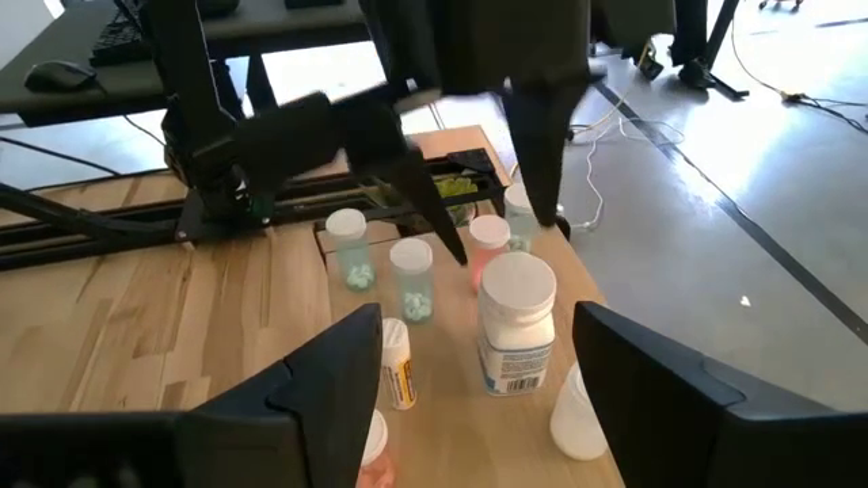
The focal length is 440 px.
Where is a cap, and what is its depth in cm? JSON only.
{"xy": [490, 228], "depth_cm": 29.3}
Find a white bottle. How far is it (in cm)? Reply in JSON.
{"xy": [517, 290], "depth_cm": 22.4}
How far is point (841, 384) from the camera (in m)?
1.292
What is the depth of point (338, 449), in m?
0.074
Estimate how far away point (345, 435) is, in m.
0.077
